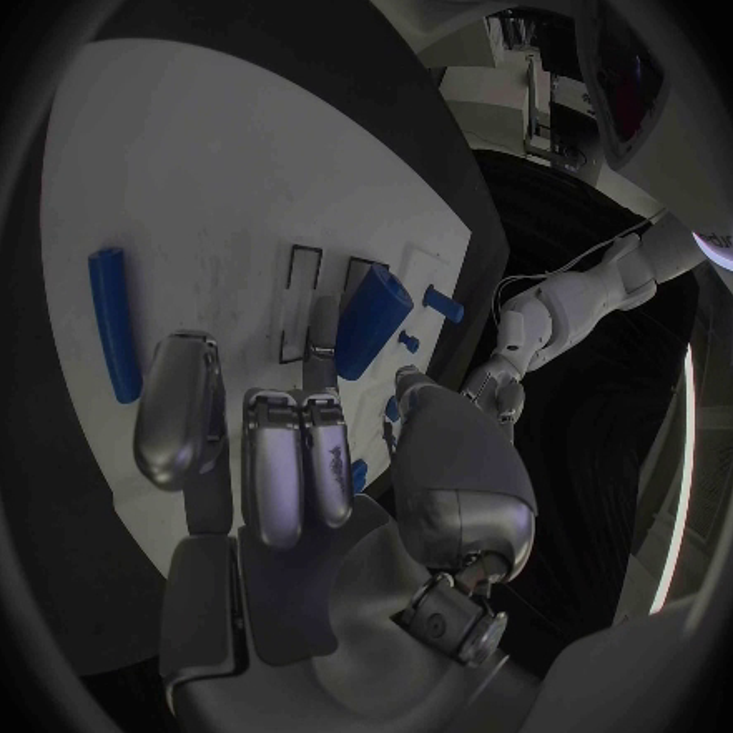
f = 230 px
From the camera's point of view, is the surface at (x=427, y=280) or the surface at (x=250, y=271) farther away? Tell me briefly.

the surface at (x=427, y=280)

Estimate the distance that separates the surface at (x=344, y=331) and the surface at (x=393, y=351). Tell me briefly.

Best guess: 10.3 cm.

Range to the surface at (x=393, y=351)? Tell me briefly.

The camera is 23.8 cm from the surface at (x=393, y=351).

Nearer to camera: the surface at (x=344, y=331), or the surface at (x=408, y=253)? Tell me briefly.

the surface at (x=344, y=331)

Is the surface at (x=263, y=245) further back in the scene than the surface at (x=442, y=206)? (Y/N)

N

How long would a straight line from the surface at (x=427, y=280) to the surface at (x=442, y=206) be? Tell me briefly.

Roughly 6.7 cm.

